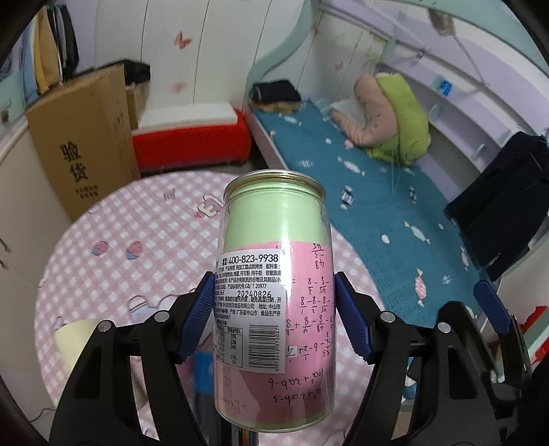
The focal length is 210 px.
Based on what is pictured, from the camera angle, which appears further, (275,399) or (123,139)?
(123,139)

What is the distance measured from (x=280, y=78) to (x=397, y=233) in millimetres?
1338

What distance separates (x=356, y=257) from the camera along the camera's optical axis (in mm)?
336

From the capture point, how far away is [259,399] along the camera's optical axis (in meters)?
0.065

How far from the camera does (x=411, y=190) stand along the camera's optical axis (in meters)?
1.089

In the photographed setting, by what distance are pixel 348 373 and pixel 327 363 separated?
20.2cm

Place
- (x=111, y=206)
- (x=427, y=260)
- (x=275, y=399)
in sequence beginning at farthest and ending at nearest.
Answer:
(x=427, y=260) → (x=111, y=206) → (x=275, y=399)

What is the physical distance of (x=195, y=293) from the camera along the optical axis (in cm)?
9.0

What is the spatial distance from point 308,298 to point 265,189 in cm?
5.7

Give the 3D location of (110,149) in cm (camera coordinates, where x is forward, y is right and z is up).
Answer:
(65.7, -70.1, 30.3)

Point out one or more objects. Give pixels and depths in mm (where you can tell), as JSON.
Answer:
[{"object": "pale yellow paper", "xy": [82, 346]}, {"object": "clear can-shaped cup", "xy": [274, 292]}, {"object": "round pink checked table", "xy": [114, 261], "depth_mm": 239}, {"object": "red bench", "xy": [191, 144], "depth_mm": 1156}, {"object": "cardboard box", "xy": [85, 137]}]

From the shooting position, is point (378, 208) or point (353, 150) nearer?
point (378, 208)

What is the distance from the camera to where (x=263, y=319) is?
7.9 cm

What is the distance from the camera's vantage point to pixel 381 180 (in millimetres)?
1057

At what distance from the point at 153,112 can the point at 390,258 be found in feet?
5.201

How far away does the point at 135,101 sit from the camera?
84.4cm

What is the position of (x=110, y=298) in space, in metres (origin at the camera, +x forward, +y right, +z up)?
(0.205, -0.222, -0.105)

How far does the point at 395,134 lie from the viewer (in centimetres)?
107.4
